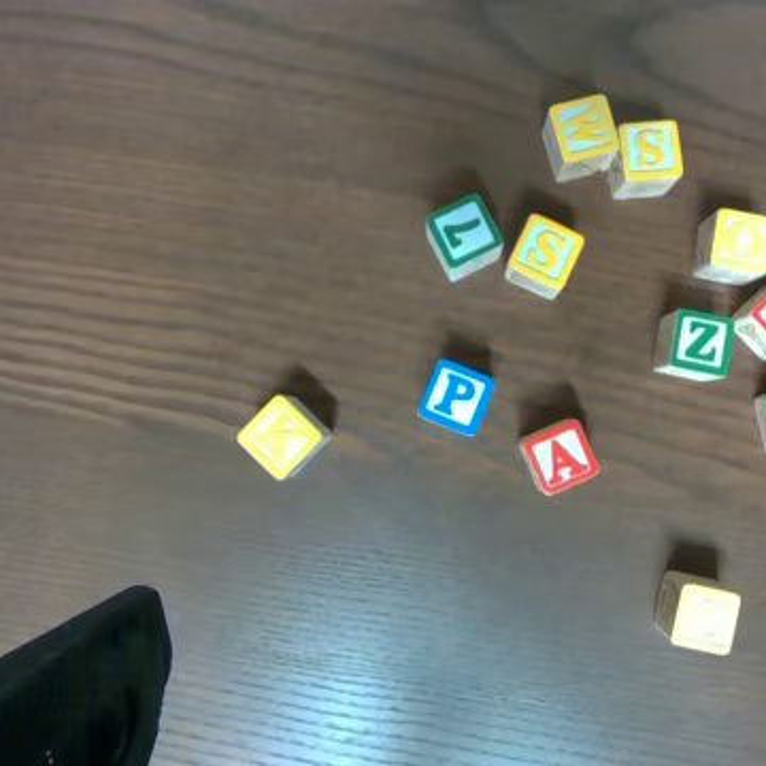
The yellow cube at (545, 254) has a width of 2.9 centimeters.
